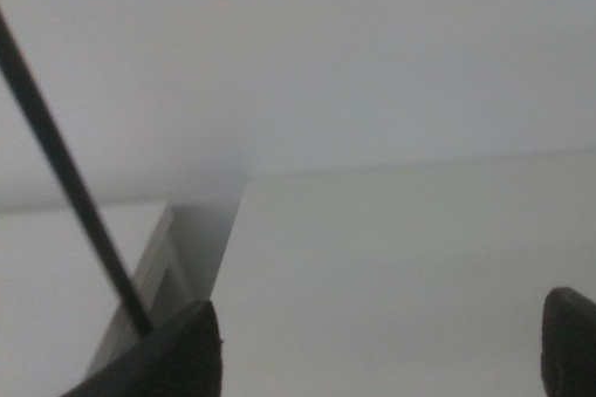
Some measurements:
- if the hand moves 15 cm straight ahead, does it still fall short of the dark thin rod at <11, 61>
Write 1 for yes and 0 for no.
- 1
- Tell me the sideways distance I'd have to cover to line up with the dark thin rod at <11, 61>. I need it in centimeters. No need to be exact.
- Left: 27 cm
